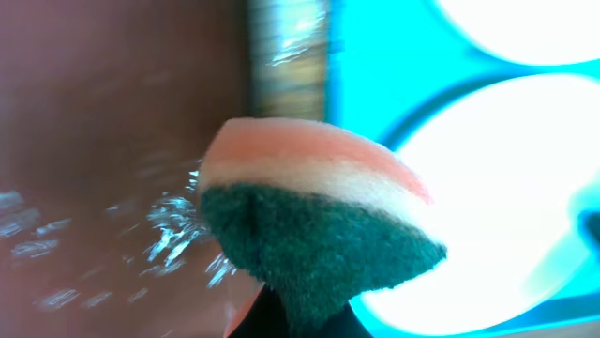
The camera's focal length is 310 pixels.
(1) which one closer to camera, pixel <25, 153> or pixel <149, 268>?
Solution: pixel <25, 153>
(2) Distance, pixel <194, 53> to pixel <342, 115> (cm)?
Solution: 7.8 cm
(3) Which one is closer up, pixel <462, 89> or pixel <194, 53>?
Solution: pixel <194, 53>
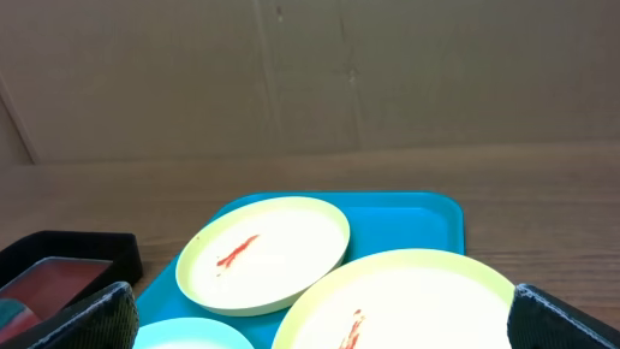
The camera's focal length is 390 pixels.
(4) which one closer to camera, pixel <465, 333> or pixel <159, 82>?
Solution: pixel <465, 333>
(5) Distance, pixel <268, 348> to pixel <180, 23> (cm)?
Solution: 55.5 cm
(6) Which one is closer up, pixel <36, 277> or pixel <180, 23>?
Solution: pixel <36, 277>
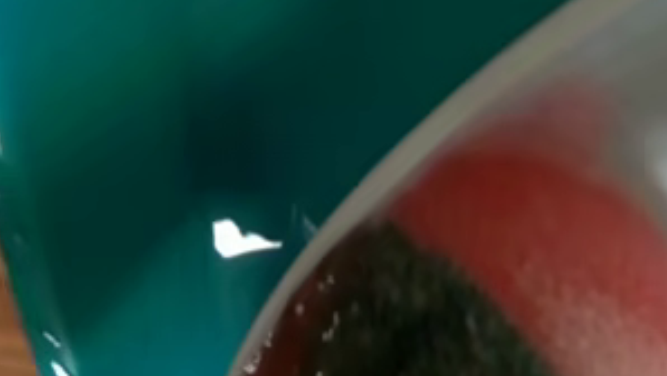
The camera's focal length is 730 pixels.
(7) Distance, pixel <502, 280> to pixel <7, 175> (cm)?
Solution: 5.3 cm
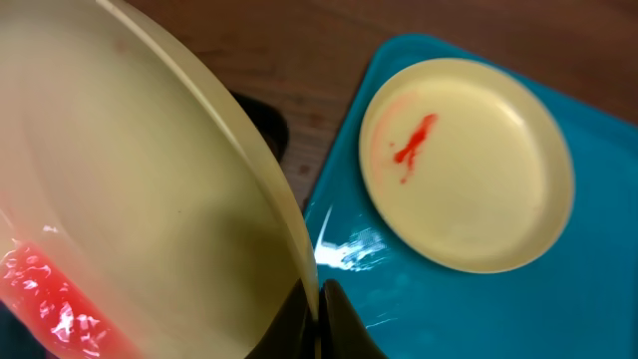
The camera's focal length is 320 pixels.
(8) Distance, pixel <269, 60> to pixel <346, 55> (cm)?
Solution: 7.3 cm
